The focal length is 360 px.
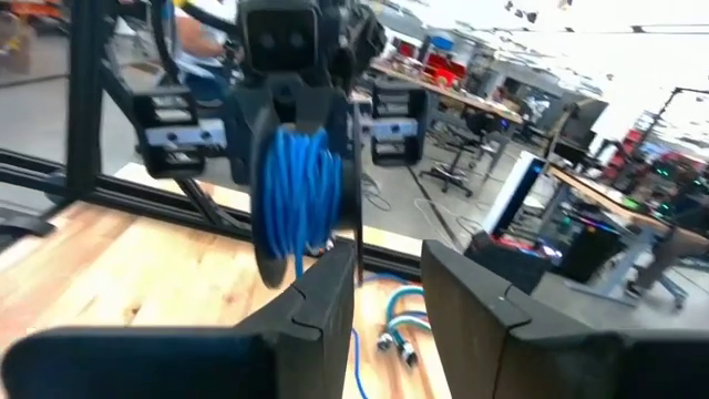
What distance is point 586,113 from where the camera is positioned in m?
3.215

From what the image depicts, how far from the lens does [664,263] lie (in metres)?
2.735

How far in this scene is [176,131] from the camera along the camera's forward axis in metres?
0.224

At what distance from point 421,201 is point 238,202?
283.0 centimetres

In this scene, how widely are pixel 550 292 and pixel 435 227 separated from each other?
951 mm

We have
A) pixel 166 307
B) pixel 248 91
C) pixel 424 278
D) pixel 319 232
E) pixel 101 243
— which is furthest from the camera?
pixel 101 243

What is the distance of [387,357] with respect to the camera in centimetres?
50.1

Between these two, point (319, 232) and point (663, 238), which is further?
point (663, 238)

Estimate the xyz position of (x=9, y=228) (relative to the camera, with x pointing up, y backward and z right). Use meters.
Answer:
(-0.046, -0.481, -0.471)

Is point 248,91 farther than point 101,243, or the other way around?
point 101,243

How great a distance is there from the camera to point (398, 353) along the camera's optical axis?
0.514m

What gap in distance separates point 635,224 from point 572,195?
2.186ft

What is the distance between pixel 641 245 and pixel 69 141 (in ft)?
10.861

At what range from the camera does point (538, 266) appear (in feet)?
7.092

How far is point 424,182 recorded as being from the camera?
4014 mm

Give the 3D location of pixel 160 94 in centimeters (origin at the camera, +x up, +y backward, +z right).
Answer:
(6.2, -21.7, -12.0)

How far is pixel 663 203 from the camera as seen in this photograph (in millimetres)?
2667
